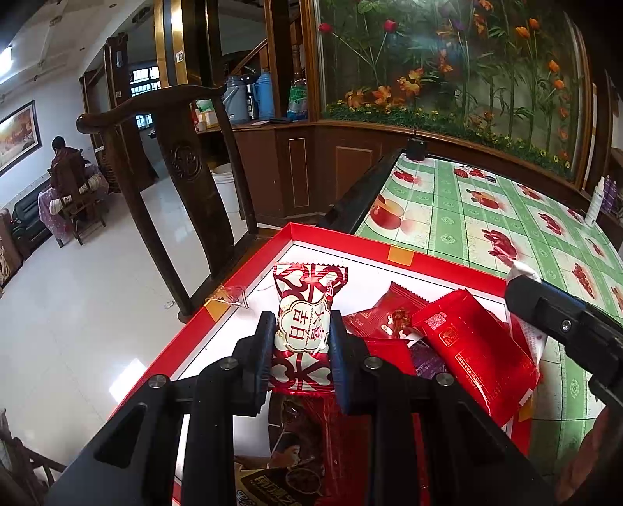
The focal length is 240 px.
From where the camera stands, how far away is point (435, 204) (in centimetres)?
37.3

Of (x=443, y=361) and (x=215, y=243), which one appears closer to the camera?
(x=443, y=361)

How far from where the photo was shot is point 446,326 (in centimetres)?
14.1

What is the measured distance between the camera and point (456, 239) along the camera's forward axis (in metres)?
0.292

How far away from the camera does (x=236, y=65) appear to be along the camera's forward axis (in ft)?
5.189

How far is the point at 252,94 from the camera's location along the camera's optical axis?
53.93 inches

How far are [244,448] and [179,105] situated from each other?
622mm

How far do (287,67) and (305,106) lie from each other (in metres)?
0.341

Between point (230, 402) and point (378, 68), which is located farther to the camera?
point (378, 68)

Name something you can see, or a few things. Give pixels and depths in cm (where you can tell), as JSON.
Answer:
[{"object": "red box", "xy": [335, 238], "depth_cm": 24.9}, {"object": "green fruit-patterned cloth", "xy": [487, 210], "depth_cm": 35.7}, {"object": "white bottle", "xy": [596, 201]}, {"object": "dark wooden chair", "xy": [183, 164], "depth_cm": 49.2}, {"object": "red-and-white snack packet", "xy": [306, 311], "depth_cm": 11.3}, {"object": "wooden cabinet", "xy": [351, 164], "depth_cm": 137.0}]

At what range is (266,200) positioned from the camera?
1.643 metres

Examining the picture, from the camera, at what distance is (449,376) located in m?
0.063

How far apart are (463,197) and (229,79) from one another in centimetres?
158.9

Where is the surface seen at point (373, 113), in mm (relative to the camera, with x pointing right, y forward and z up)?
(426, 1161, 817)

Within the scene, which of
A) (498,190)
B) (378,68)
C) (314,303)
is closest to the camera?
(314,303)

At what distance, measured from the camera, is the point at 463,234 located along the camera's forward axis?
30.0 centimetres

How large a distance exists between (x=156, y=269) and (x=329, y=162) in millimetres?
1391

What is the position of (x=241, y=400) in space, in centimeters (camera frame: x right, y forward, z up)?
(-1.8, 6.4, -4.6)
